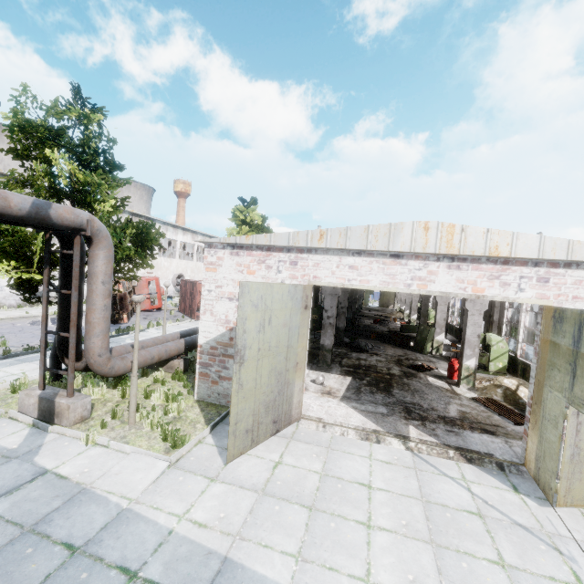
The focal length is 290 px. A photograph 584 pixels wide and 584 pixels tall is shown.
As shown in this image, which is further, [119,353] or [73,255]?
[119,353]

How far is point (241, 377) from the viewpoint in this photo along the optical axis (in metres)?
6.21

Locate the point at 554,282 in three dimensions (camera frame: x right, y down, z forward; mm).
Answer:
(6026, -220, 6707)

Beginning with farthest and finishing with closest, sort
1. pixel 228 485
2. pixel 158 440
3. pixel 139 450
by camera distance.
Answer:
pixel 158 440 → pixel 139 450 → pixel 228 485

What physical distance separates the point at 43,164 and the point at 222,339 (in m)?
7.22

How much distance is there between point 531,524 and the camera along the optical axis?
5324 millimetres

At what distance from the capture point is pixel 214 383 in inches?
360

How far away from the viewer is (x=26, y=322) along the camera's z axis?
18.3m

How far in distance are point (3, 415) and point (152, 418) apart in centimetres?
385

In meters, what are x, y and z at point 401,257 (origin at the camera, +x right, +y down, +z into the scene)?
(2.86, -0.89, 7.58)

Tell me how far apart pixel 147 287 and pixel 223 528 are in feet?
80.3

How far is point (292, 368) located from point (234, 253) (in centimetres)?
382

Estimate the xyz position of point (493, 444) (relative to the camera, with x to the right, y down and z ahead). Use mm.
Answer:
(5397, 4100, 7832)

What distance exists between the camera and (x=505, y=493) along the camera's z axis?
20.0 ft

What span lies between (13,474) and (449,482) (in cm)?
869

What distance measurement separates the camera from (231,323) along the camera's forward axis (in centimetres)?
895

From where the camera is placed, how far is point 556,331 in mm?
6125

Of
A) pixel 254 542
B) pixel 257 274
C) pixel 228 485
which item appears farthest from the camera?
pixel 257 274

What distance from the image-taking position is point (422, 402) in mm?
10312

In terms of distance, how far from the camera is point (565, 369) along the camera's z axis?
5664 millimetres

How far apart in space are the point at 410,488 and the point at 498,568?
1747 mm

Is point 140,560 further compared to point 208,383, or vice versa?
point 208,383

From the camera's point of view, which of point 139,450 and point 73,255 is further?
point 73,255
